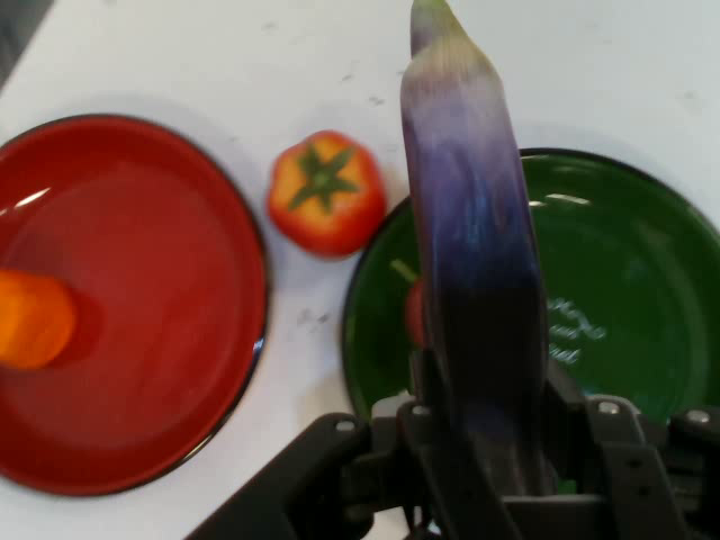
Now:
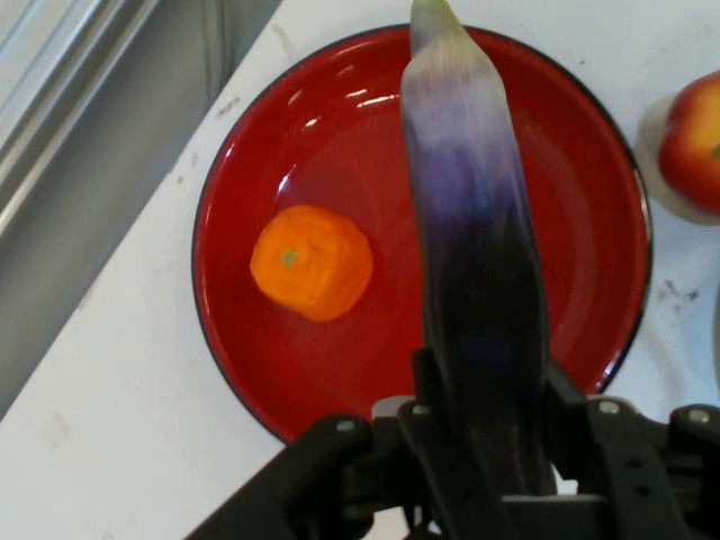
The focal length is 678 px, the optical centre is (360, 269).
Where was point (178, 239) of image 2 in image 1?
out of view
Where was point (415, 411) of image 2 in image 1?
on the gripper
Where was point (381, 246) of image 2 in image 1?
[84, 301]
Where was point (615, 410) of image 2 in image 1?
on the gripper
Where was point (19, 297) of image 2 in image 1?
out of view
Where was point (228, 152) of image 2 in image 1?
out of view
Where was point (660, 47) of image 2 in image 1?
[294, 122]
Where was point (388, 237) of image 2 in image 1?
[90, 292]
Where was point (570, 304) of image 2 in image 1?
[232, 335]
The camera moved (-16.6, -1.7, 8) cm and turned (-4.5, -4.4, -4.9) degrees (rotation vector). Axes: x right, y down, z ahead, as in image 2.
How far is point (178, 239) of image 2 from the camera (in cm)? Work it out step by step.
Same point in image 1: out of view, so can't triangulate
Depth ≈ 43.8 cm
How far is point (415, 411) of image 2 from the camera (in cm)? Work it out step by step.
Same point in image 1: it moves with the camera, so can't triangulate
Depth ≈ 13.5 cm
